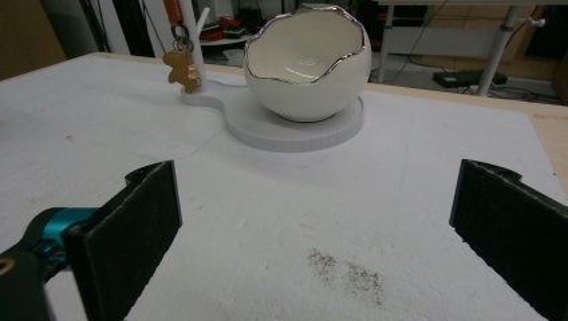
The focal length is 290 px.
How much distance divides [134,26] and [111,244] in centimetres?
176.3

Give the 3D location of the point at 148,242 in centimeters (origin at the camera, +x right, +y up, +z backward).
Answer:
(-3.4, -2.1, -7.2)

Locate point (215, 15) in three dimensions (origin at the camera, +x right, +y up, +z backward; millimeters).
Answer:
(-658, 1387, -2774)

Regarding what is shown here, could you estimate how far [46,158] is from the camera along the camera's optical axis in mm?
307

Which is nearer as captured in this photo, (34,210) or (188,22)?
(34,210)

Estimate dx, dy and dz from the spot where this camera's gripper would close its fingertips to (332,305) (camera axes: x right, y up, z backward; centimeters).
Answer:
(2.0, -7.9, -5.7)

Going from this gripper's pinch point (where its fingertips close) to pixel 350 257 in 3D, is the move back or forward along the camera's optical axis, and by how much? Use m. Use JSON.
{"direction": "forward", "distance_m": 0.083}

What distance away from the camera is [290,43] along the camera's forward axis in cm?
34.4

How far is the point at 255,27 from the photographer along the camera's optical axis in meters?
2.956

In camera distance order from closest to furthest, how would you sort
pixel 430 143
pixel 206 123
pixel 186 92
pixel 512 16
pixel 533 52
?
pixel 430 143, pixel 206 123, pixel 186 92, pixel 512 16, pixel 533 52

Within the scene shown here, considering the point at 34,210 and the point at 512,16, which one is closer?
the point at 34,210

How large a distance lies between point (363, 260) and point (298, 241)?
46 mm

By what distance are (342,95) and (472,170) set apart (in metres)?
0.208

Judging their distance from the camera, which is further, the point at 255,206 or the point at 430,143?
the point at 430,143

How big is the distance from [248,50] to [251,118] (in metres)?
0.073

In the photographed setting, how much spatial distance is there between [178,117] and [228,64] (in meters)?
2.270

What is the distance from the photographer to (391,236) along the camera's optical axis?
20.8 cm

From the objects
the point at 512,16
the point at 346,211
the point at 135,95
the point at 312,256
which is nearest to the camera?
the point at 312,256

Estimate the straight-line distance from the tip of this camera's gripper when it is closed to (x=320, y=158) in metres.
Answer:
0.176

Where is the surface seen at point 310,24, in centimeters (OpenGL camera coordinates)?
(2.9, 15.1, -32.4)

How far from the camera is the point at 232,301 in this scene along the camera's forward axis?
0.174m

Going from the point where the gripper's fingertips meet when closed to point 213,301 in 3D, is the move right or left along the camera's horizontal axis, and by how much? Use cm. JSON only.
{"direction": "left", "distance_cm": 5.1}

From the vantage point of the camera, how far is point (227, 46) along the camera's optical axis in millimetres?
2824

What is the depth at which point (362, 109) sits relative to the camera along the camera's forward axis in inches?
13.35

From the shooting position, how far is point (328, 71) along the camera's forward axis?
0.258 m

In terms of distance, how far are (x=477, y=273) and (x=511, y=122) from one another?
0.229m

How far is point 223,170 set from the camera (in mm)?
277
